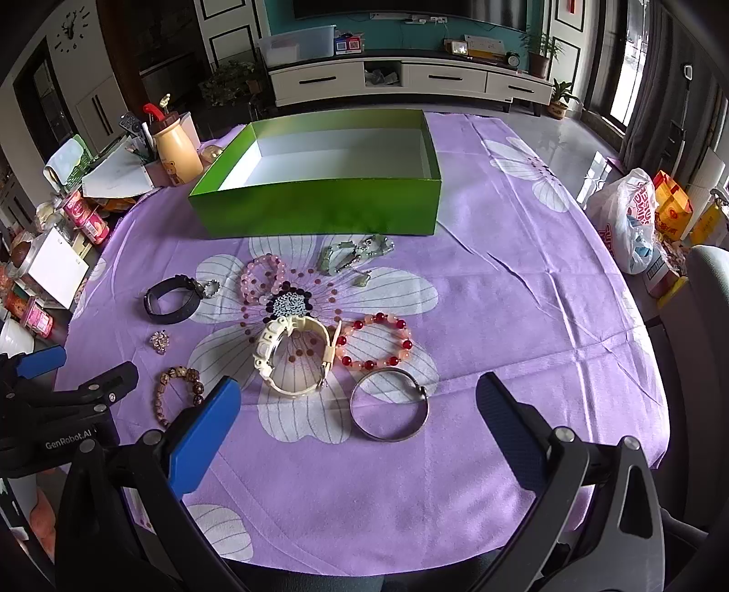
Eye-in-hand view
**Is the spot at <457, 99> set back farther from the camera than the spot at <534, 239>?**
Yes

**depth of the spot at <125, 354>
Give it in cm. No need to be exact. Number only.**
24

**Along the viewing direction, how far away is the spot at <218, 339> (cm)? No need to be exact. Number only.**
25

